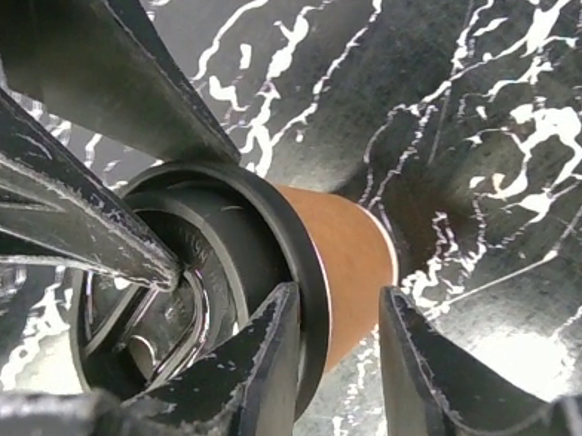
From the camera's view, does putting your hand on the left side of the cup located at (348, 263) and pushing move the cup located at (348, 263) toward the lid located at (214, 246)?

no

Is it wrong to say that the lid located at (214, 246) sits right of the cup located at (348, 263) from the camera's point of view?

yes

